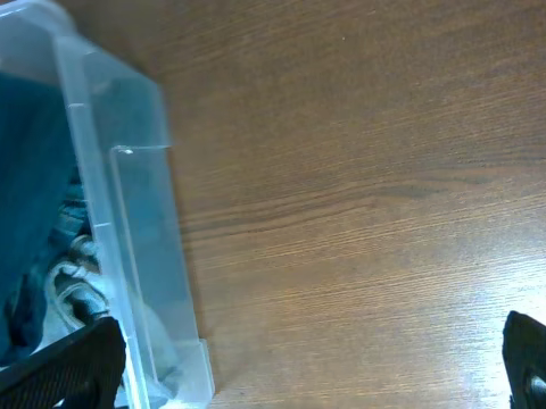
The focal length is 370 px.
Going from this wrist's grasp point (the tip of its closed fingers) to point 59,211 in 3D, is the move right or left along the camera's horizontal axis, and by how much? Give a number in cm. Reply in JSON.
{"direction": "left", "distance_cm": 15.6}

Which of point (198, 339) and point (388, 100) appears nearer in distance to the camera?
point (388, 100)

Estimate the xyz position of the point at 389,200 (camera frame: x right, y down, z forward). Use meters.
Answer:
(0.108, -0.004, 0.335)

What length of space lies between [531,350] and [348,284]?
27.9 centimetres

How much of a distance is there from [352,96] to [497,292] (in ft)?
0.728

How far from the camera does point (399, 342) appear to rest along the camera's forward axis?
34.5cm

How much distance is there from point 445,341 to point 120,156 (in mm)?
351

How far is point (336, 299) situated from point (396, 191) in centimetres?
11.9

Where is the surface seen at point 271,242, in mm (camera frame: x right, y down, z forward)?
(-1, 38, 369)

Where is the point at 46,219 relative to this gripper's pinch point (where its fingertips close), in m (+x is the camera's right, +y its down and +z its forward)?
(-0.164, -0.024, 0.172)

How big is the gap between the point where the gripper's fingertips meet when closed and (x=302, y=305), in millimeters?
281

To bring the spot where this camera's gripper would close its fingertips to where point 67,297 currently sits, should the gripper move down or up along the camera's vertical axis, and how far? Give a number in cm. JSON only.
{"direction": "down", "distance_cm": 3.1}

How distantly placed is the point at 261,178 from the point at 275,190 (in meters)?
0.019

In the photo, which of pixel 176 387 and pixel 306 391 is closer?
pixel 176 387

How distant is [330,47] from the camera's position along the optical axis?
1.102 feet

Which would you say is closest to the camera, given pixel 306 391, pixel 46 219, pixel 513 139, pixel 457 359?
pixel 46 219

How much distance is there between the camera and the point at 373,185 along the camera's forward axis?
0.337 metres

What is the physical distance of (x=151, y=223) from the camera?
0.372 metres

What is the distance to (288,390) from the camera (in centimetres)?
38.0

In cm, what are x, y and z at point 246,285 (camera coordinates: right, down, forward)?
(-2.7, 8.3, 38.1)

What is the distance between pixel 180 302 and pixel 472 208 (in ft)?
0.978

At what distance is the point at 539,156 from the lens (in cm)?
29.8

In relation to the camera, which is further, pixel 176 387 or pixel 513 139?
pixel 176 387

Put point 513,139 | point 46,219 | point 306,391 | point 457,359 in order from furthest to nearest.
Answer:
point 306,391 > point 457,359 > point 513,139 > point 46,219

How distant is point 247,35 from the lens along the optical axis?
0.356 meters

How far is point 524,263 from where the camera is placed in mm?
309

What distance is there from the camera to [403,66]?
1.053ft
